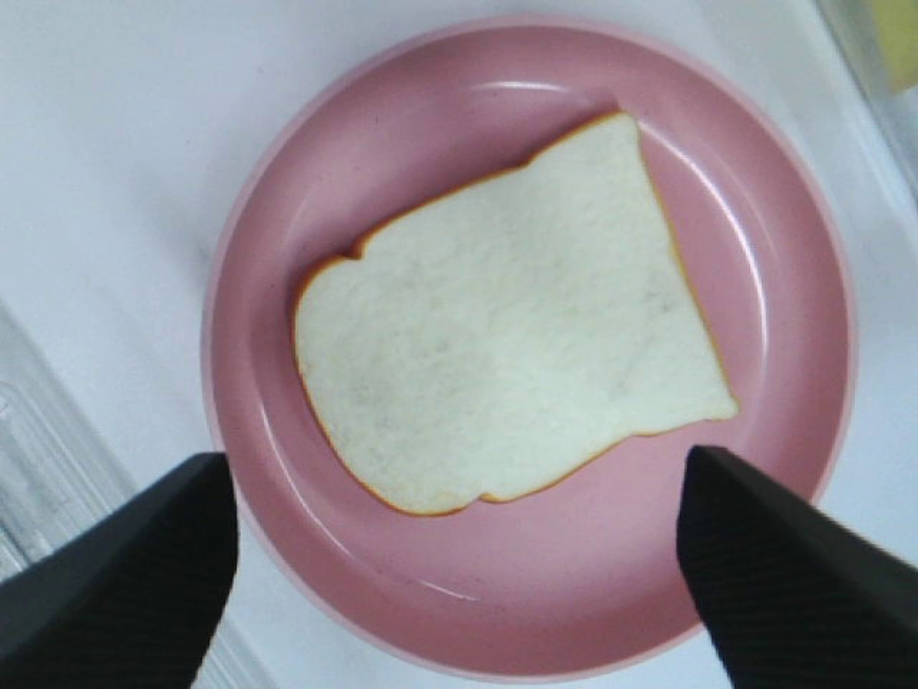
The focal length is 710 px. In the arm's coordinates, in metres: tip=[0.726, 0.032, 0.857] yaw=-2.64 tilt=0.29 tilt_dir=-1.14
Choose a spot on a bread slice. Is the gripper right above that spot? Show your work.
Bread slice: pixel (511, 329)
Spot straight below the gripper: (442, 390)
Offset right in the picture ≈ 0.021 m
Offset up in the picture ≈ 0.019 m
Picture right, in the arm's axes = (cos(yaw), sin(yaw)) = (cos(-2.64), sin(-2.64)) = (-0.877, -0.481)
Picture up, in the arm's axes = (-sin(yaw), cos(yaw)) = (0.481, -0.877)
Move = offset right × picture right + offset up × picture up = 0.021 × (-0.877, -0.481) + 0.019 × (0.481, -0.877) = (-0.009, -0.027) m
Target = tip + move = (0.726, 0.032) + (-0.009, -0.027) = (0.717, 0.005) m
Length of the move = √((-0.009)² + (-0.027)²) = 0.028 m
Lined up (within 0.02 m)? 0.028 ≥ 0.02, so no
